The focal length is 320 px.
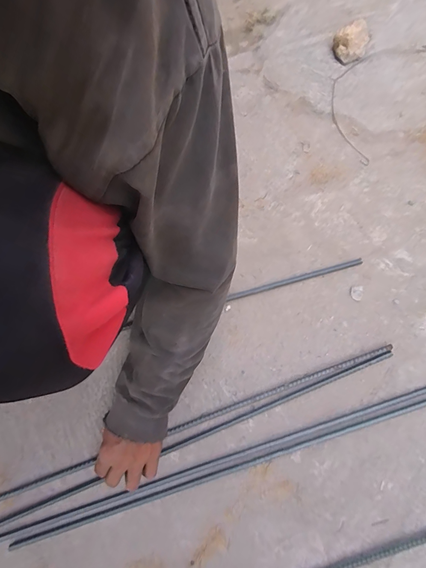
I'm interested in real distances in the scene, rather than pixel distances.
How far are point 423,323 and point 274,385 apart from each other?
27.4 centimetres

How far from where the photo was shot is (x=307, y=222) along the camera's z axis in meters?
0.58

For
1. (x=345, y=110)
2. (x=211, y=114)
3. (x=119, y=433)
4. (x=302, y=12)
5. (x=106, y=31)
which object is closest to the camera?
(x=106, y=31)

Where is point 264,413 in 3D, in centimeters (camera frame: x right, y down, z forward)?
(8.3, 21.1, 52.1)

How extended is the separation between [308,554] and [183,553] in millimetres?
185

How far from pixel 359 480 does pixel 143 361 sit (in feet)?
1.26

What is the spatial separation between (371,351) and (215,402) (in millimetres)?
267

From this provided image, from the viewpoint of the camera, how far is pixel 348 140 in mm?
612

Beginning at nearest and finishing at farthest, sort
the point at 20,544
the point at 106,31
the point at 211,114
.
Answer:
the point at 106,31 → the point at 211,114 → the point at 20,544

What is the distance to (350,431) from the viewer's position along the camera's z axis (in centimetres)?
50.8

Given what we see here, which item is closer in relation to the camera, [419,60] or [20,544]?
[20,544]

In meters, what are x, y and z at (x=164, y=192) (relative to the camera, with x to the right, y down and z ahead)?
(-0.030, -0.057, 0.197)

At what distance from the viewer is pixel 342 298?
554 mm

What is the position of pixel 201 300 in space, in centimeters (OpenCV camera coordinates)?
(-1.1, 1.6, 30.4)

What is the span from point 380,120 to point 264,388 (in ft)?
1.79

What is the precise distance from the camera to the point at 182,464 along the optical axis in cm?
50.2

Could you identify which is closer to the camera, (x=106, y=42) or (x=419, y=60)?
(x=106, y=42)

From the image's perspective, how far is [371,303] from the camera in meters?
0.55

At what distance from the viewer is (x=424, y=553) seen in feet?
1.55

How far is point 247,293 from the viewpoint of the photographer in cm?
55.5

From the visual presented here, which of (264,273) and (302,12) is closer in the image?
(264,273)

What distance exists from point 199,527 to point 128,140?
554 mm

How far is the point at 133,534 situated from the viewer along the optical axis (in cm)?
49.2
